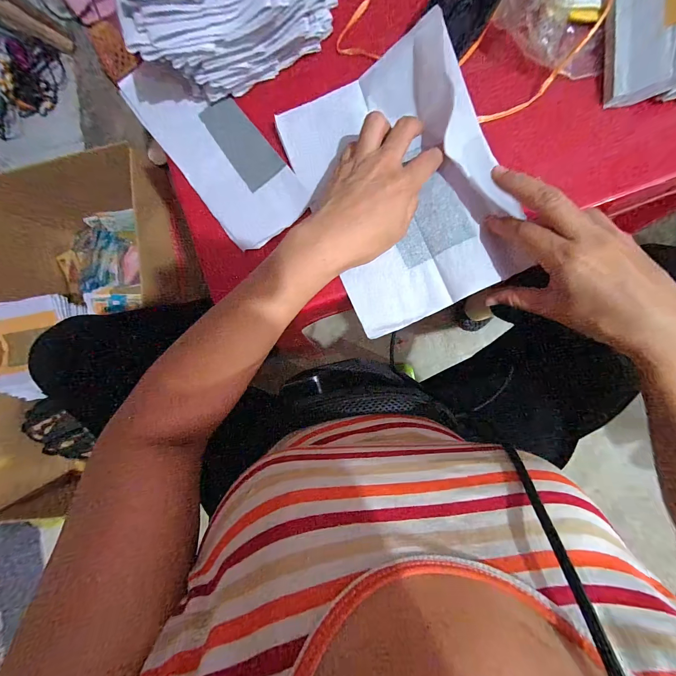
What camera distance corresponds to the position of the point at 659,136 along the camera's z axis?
30.5 cm

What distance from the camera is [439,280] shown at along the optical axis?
289 millimetres

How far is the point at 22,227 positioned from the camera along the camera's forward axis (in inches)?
30.04

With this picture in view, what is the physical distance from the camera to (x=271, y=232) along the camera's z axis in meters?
0.31

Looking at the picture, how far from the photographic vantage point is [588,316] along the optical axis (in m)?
0.23

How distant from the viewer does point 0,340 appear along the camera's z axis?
632 mm

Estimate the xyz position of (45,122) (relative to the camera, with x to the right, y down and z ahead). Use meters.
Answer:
(-0.858, -0.631, 0.915)

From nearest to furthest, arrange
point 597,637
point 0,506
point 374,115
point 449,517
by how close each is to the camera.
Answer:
point 597,637, point 449,517, point 374,115, point 0,506

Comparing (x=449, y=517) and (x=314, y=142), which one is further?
(x=314, y=142)

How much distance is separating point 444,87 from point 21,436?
0.97 m

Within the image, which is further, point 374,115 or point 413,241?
point 413,241

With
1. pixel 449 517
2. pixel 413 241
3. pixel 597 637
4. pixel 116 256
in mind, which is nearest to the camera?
pixel 597 637

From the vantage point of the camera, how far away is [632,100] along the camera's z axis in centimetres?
27.1

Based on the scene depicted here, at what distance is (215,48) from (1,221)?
802 mm

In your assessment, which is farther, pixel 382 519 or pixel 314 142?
pixel 314 142

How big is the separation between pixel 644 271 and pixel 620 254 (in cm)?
2.1

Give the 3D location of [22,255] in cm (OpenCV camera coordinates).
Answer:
(-77.4, -20.3, 76.5)

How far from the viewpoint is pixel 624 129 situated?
1.009 ft

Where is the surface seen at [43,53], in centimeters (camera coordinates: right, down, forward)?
(-86.0, -83.2, 91.3)

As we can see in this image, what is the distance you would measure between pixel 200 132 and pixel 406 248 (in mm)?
246

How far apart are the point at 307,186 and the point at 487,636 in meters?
0.34

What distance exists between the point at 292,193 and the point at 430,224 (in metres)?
0.14

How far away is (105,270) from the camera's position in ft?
2.68
